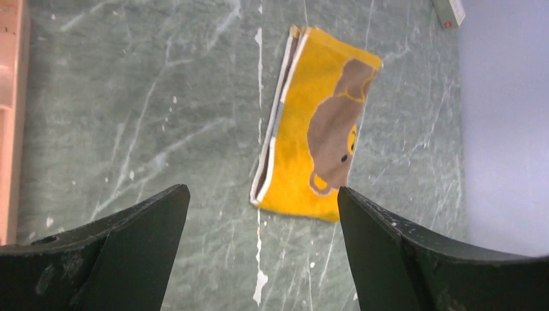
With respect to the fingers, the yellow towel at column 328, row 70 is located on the right.
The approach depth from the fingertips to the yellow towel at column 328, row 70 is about 24.1 centimeters.
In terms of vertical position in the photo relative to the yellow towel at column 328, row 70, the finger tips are further down.
